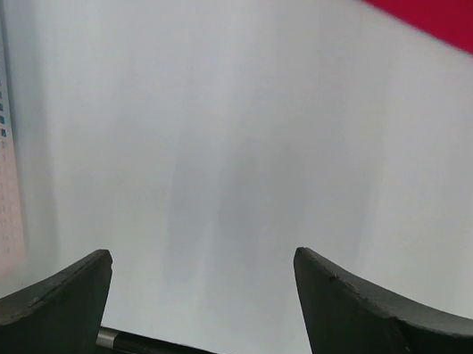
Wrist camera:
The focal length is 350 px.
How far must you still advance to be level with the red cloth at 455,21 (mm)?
158mm
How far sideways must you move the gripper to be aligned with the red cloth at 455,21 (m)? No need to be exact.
right by 0.16m
